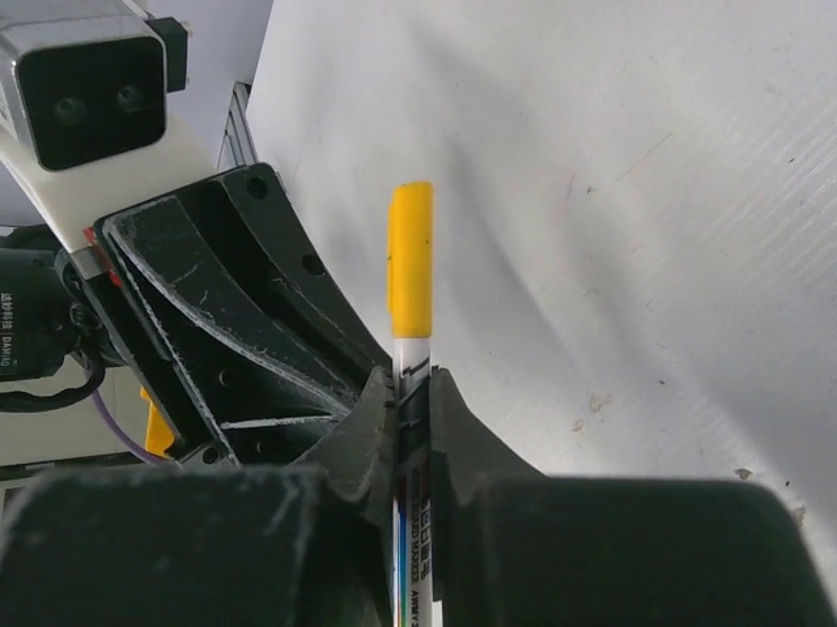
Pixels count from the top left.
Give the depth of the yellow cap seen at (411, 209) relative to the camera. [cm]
13.7
